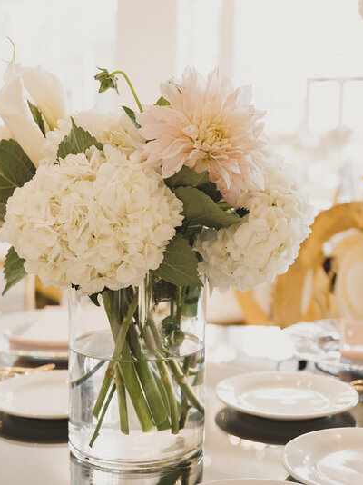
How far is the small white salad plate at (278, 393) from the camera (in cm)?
97.5
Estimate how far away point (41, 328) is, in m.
1.209
